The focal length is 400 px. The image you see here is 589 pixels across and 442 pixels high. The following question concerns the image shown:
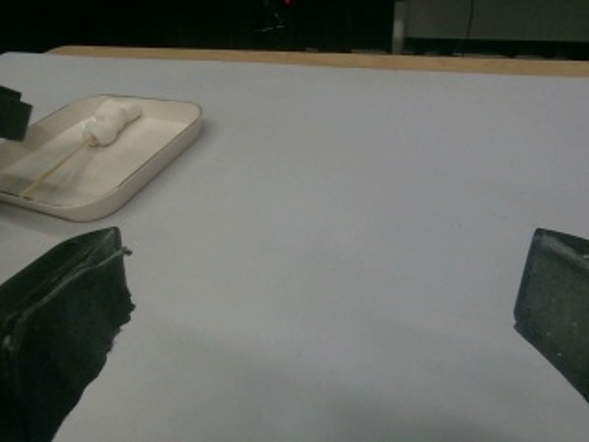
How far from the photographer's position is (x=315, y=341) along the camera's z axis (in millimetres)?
179

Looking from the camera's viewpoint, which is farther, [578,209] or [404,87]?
[404,87]

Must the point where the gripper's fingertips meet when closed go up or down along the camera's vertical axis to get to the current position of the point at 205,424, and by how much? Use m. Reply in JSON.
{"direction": "down", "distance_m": 0.073}

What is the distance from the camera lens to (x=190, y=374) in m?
0.17

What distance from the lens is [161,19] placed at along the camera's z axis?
1536mm

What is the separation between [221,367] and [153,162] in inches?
6.42

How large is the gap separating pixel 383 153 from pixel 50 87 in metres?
0.41

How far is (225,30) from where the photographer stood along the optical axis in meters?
1.67

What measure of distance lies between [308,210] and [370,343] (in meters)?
0.10

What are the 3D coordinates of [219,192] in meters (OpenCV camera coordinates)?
(-0.051, -0.020, 0.272)

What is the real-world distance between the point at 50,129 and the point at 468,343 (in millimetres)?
370

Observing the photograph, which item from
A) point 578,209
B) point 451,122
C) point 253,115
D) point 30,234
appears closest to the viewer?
point 578,209

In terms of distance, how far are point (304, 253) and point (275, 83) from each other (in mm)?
243

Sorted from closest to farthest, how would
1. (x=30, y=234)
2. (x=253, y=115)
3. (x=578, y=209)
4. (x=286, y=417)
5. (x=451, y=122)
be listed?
1. (x=286, y=417)
2. (x=578, y=209)
3. (x=30, y=234)
4. (x=451, y=122)
5. (x=253, y=115)

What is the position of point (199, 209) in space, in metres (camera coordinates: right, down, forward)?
(-0.062, -0.008, 0.259)

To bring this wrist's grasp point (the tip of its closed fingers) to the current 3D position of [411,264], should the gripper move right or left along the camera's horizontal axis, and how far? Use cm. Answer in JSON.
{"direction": "right", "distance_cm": 5.5}

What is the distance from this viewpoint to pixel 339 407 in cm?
15.6

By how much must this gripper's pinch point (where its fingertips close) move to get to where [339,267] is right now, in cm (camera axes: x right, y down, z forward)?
(1.9, 1.8, 9.8)

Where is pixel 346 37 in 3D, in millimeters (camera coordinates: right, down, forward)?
(219, -770, 1683)

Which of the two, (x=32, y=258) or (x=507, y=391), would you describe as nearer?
(x=507, y=391)

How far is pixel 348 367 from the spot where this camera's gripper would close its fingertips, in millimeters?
80

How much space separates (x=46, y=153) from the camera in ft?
1.10

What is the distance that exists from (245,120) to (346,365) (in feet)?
0.80

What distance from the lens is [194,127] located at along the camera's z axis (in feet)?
1.03

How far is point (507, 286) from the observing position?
0.19 m

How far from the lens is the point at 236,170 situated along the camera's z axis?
28.9cm

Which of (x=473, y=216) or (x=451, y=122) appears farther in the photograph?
(x=451, y=122)
